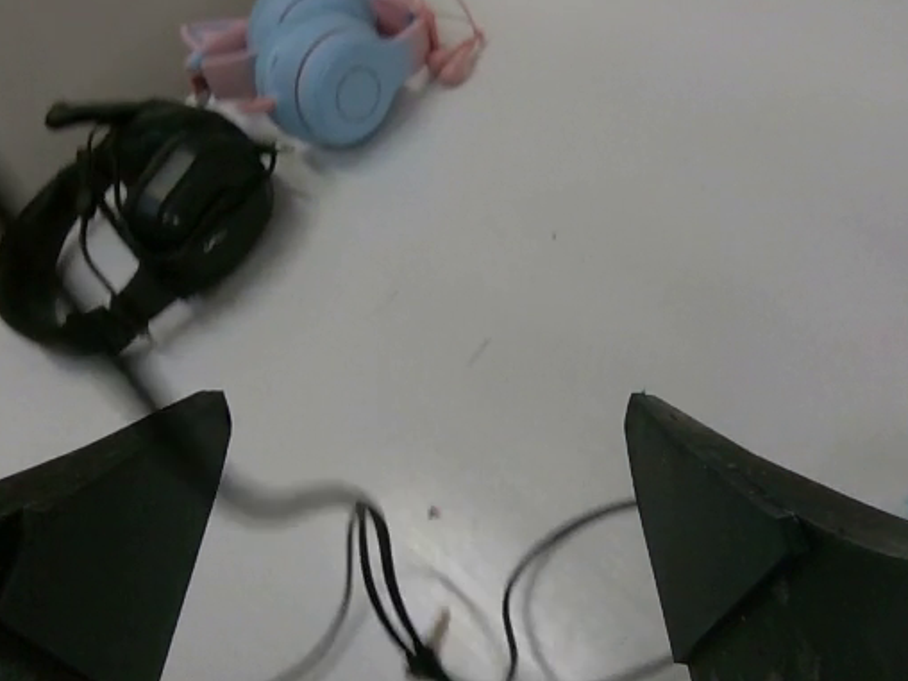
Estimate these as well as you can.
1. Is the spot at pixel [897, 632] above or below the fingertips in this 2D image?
below
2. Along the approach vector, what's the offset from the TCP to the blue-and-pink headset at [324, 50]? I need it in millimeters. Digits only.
297
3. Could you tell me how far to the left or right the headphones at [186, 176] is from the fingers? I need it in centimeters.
left: 13.8
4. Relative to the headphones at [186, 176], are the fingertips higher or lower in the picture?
lower
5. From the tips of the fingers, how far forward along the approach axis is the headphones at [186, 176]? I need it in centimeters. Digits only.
22.2
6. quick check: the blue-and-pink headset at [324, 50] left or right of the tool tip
left
